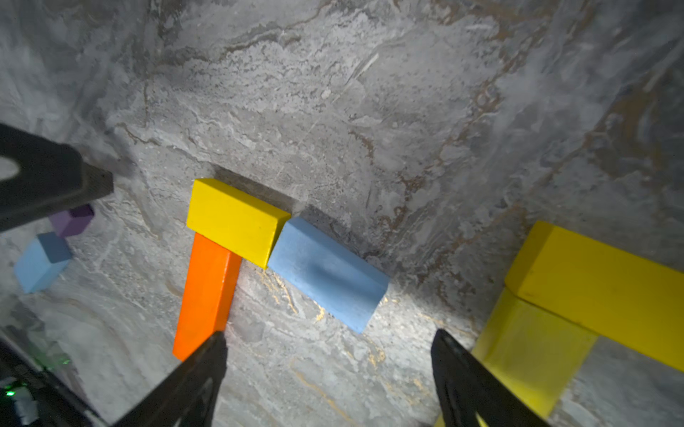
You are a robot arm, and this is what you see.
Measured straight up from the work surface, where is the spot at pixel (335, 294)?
~0.7in
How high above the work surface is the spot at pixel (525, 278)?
~0.6in
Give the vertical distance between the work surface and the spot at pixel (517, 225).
~0.0in
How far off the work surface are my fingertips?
~1.7in
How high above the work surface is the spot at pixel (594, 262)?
~0.7in
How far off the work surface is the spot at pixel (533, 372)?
~0.6in
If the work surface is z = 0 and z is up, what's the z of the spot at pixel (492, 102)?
~0.0in
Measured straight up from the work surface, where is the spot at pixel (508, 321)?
~0.6in
